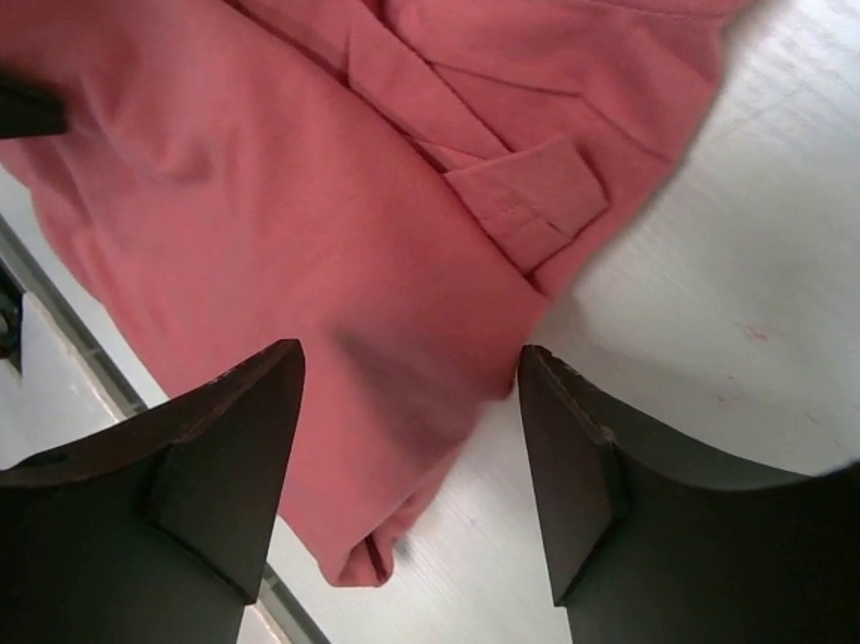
Prompt: The gripper tips — how far from the pink cloth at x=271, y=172 (cm)? Round it. Number only.
Response: 8

